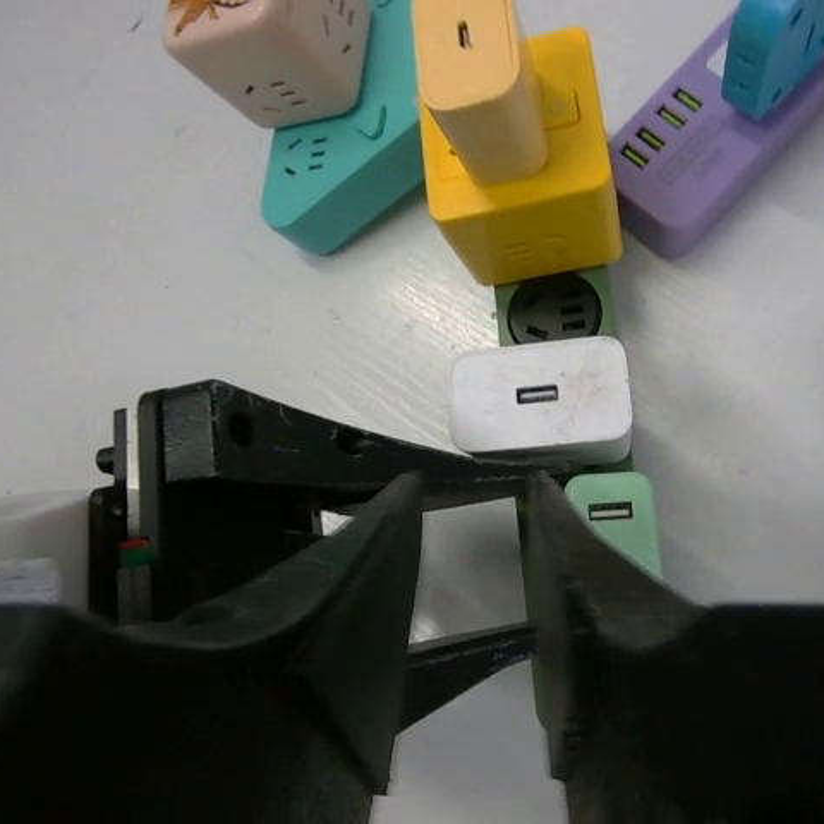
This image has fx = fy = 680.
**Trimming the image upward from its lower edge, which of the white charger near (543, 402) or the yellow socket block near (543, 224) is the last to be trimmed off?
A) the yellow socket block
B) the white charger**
A

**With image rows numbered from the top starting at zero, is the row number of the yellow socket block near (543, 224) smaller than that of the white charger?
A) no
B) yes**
B

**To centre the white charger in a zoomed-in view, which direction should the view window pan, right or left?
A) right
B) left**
A

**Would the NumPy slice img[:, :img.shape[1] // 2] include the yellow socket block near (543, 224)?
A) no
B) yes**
A

